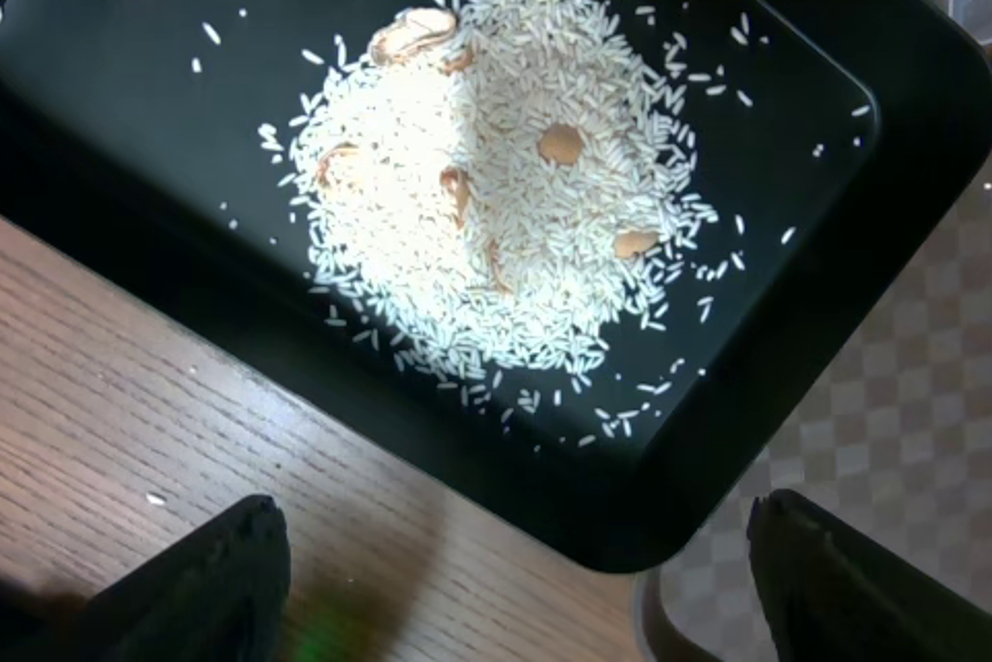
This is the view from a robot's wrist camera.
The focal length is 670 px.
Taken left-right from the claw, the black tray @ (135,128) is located 0.117m to the left.
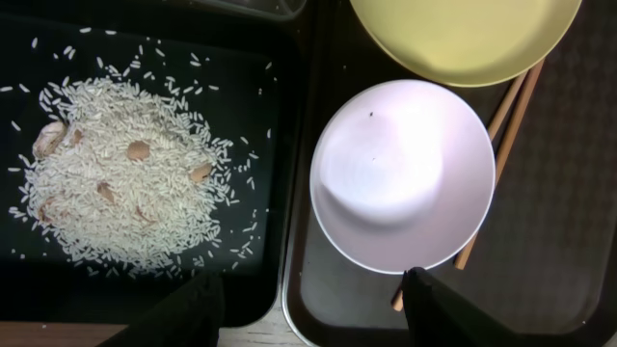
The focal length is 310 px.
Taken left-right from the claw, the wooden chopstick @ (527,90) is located 0.171m to the right.
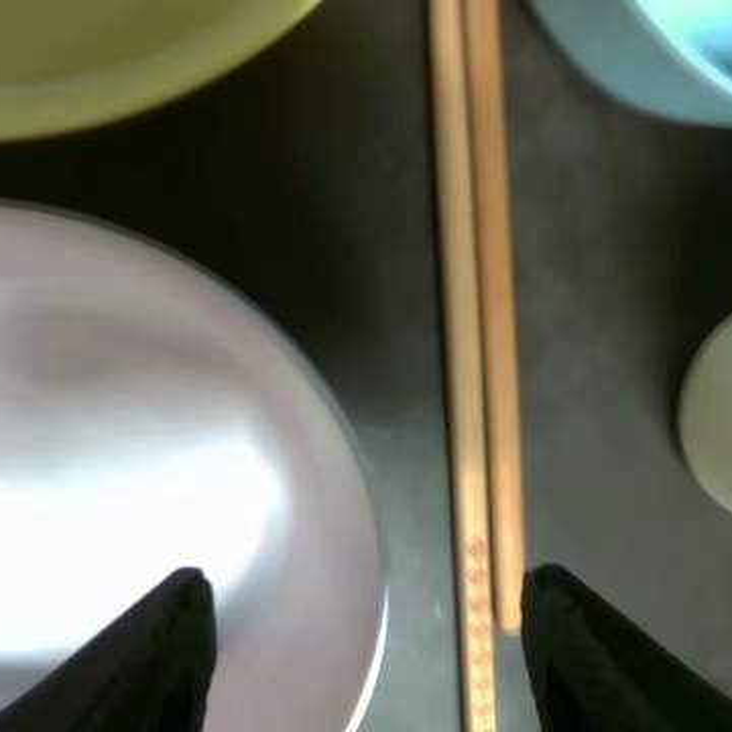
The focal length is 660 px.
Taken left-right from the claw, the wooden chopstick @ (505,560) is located 0.035m to the right.
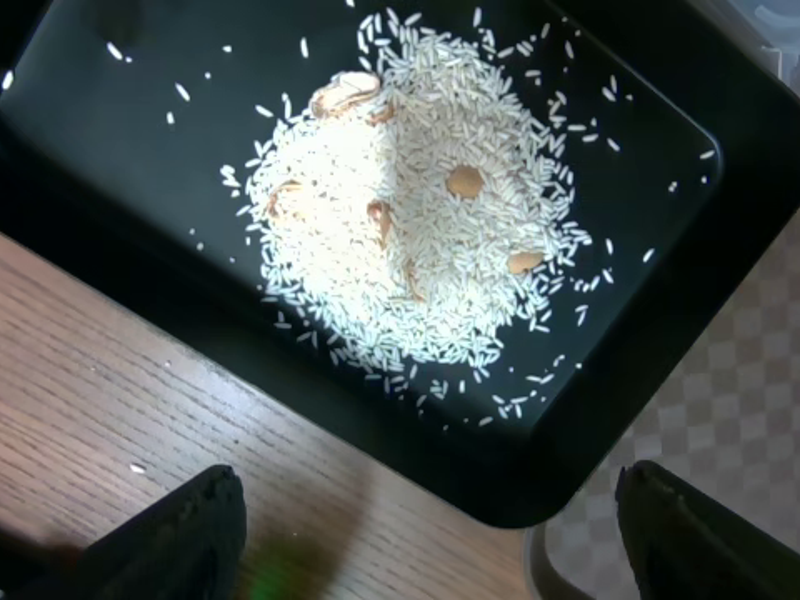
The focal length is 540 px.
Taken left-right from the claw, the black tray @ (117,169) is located 0.119m to the left.
